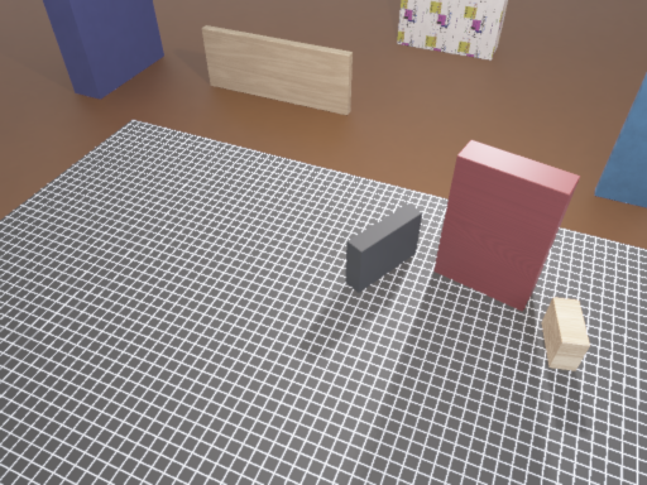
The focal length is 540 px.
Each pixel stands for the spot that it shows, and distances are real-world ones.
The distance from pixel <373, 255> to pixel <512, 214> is 0.19 m.
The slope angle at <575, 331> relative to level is 0 deg.
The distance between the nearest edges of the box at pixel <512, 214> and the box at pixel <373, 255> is 0.04 m.
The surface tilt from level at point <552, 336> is 90 deg.
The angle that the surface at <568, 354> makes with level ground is 90 deg.
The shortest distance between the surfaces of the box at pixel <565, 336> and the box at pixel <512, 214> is 0.03 m.
